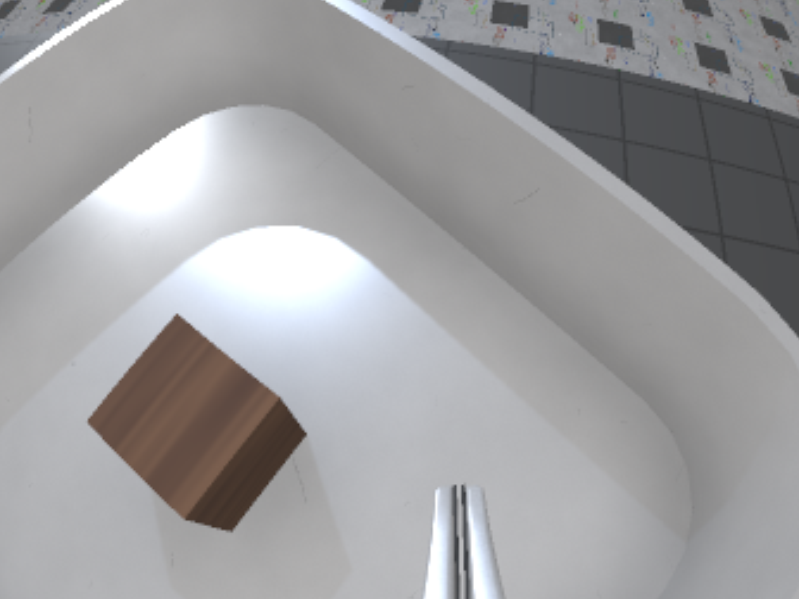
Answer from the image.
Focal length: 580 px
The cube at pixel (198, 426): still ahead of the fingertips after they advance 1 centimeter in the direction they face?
yes
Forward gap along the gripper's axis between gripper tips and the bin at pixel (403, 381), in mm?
Something like 78 millimeters.
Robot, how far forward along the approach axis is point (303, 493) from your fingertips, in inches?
Roughly 1.5 inches.
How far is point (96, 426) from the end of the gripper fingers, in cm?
11.2 centimeters away.
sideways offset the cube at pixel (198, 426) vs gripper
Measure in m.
That's 0.073 meters to the left.
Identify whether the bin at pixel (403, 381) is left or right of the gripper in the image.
Left, as far as I can tell.
